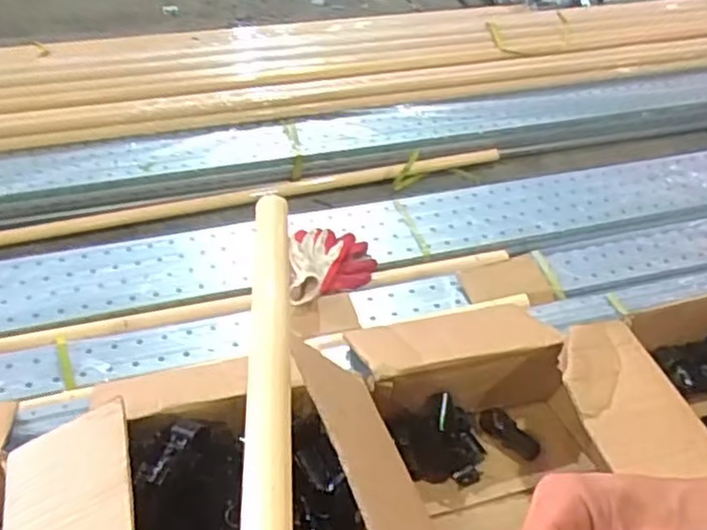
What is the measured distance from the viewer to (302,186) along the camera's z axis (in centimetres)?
142.0

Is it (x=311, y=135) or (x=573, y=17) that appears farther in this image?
(x=573, y=17)

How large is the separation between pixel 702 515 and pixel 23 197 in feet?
4.03

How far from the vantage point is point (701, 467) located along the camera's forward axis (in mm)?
747

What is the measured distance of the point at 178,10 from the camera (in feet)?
6.58

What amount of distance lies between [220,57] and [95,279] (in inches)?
26.03

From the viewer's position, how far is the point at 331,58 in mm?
1587

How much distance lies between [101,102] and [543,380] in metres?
0.99

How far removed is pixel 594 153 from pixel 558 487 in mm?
1452

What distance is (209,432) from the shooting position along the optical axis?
765 millimetres

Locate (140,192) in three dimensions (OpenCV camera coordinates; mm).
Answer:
(-396, -136, 1315)

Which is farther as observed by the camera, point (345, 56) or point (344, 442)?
point (345, 56)

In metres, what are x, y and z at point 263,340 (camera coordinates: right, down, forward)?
(-0.057, 0.048, 0.452)

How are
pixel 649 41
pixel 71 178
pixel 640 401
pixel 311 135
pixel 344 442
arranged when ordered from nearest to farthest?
pixel 344 442 → pixel 640 401 → pixel 71 178 → pixel 311 135 → pixel 649 41

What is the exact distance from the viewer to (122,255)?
1133 mm

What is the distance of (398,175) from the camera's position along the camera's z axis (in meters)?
1.49

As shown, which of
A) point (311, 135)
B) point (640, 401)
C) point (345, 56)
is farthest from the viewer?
point (345, 56)

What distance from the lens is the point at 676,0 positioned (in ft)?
6.77

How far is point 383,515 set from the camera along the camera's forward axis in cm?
59.5

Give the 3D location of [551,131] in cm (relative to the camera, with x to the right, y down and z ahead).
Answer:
(43.5, -29.6, 159.0)

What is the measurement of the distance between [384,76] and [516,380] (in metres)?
0.86

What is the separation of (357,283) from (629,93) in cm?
93.7
